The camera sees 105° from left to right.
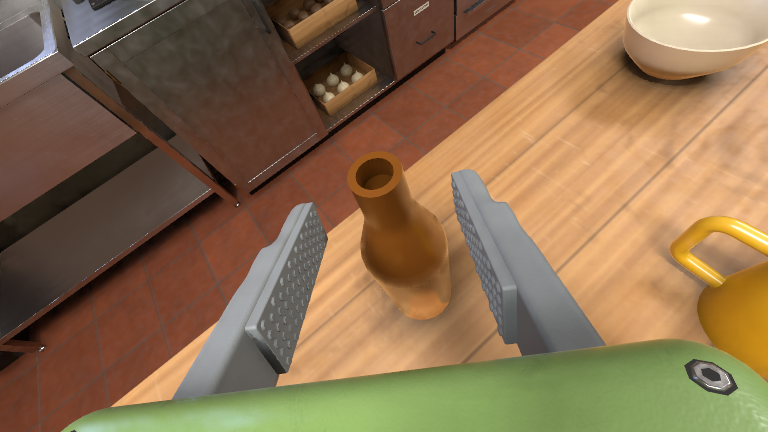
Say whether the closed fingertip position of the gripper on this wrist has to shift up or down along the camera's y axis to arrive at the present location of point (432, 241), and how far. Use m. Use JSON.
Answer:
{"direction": "down", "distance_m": 0.023}

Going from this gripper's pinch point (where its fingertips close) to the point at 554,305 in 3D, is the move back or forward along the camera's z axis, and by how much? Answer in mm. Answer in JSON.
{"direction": "back", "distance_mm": 84}

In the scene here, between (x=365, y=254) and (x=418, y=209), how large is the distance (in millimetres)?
47

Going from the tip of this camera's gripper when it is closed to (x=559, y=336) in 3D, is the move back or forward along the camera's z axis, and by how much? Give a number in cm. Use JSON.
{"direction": "back", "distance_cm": 8.9}

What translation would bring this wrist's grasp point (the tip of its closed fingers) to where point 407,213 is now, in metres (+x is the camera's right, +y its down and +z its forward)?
(0.011, 0.006, 0.006)

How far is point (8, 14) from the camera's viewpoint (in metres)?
1.143

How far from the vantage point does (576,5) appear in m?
1.847

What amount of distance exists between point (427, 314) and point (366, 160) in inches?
7.08

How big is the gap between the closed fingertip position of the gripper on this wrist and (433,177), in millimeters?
239

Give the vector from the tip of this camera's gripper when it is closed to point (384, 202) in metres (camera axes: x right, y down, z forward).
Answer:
(-0.001, 0.002, -0.012)

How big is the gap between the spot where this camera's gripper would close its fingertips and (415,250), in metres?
0.041

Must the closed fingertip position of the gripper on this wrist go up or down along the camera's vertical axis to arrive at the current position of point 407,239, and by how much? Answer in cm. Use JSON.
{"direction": "down", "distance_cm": 2.0}

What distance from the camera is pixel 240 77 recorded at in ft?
3.919

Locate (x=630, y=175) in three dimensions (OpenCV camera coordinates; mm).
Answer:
(264, -43, 320)

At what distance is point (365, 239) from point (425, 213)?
0.128 ft

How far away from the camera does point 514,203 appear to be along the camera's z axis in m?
0.333

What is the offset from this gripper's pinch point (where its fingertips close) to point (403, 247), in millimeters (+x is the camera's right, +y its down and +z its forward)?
(10, 25, 20)

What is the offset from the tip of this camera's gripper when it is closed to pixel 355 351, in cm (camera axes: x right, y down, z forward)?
(-2.9, 14.1, 14.9)

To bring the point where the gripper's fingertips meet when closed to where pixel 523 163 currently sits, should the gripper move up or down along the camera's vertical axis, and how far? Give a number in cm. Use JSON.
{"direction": "up", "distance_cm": 5.5}

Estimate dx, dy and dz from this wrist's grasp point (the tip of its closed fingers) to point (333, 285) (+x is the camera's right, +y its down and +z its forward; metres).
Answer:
(-0.057, 0.085, 0.187)
